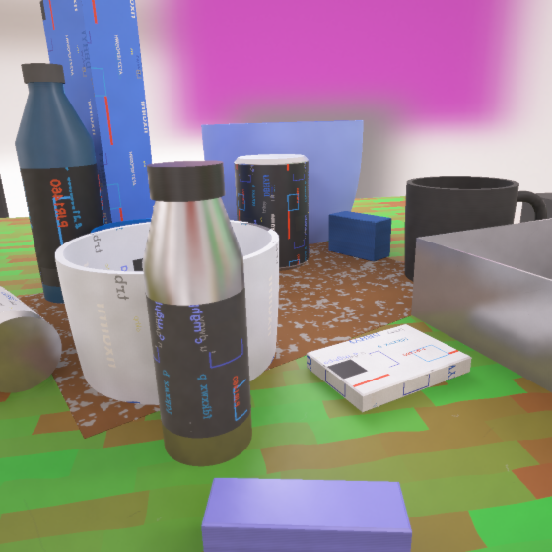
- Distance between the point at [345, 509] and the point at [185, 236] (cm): 11.1 centimetres
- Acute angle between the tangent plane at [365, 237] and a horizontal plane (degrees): 90°
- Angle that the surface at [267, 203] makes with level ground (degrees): 90°
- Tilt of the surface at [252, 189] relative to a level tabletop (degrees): 90°
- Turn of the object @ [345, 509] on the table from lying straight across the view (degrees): 4°
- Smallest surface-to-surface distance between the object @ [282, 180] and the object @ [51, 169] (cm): 12.7 centimetres
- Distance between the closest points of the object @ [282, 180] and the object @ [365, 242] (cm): 3.6 centimetres
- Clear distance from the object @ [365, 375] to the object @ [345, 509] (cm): 7.1 centimetres
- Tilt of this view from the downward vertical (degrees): 72°
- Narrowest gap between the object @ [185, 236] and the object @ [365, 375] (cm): 5.4 centimetres
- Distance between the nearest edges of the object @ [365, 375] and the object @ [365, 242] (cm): 18.0 centimetres
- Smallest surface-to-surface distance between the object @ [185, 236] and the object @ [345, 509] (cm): 3.2 centimetres
